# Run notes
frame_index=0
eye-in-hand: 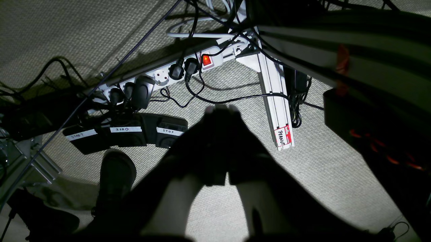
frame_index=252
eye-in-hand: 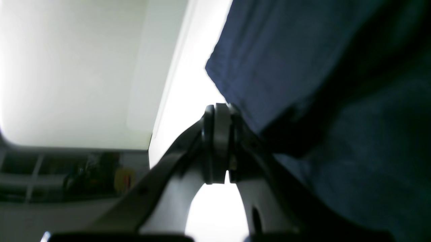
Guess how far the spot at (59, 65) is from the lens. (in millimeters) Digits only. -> 467
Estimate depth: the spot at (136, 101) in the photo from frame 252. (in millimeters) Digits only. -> 589
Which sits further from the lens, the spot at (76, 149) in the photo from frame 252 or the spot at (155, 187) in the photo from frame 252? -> spot at (76, 149) in the photo from frame 252
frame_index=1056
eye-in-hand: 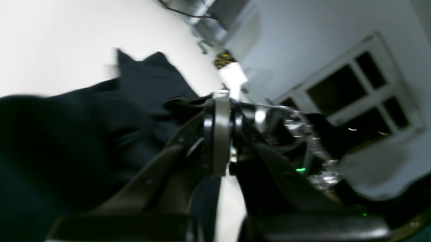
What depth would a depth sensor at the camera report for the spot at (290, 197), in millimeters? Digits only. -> 57
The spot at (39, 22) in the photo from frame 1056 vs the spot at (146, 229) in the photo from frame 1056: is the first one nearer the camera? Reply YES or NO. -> NO.
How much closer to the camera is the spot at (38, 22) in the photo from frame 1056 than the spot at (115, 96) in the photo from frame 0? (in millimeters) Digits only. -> 200
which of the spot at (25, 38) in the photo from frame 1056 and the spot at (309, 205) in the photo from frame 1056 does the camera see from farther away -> spot at (25, 38) in the photo from frame 1056
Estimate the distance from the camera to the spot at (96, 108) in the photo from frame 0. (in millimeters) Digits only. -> 487
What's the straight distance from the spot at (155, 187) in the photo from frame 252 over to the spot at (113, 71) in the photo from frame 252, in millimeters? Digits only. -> 556
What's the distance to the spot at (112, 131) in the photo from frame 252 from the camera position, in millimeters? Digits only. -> 633
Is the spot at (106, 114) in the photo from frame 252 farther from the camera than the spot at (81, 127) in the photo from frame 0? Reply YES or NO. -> YES.
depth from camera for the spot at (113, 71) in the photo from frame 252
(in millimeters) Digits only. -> 514
